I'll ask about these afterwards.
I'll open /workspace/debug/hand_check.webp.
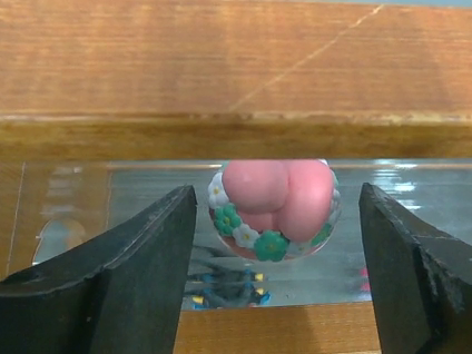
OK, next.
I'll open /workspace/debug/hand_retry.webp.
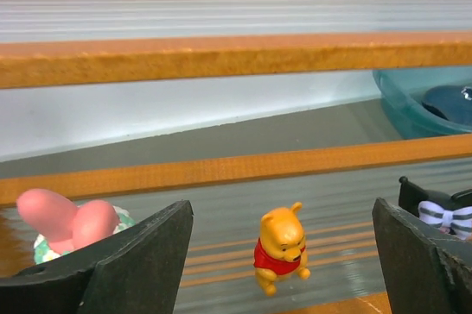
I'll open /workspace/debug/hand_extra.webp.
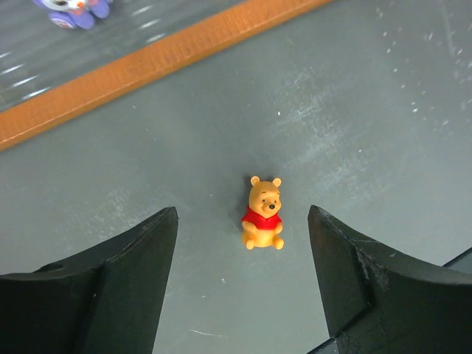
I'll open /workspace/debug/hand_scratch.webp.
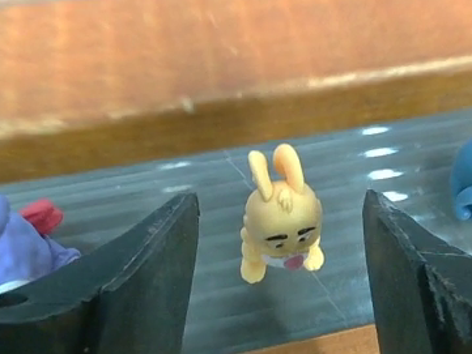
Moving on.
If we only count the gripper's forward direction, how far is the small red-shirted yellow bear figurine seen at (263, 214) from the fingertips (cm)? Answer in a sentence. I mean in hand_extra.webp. The small red-shirted yellow bear figurine seen at (263, 214) is 3.3cm ahead.
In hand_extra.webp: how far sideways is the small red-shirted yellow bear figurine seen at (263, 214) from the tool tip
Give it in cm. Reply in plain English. 1.6cm to the right to line up with the small red-shirted yellow bear figurine seen at (263, 214).
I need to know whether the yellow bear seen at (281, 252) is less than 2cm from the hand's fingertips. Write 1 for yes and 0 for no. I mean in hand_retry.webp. 0
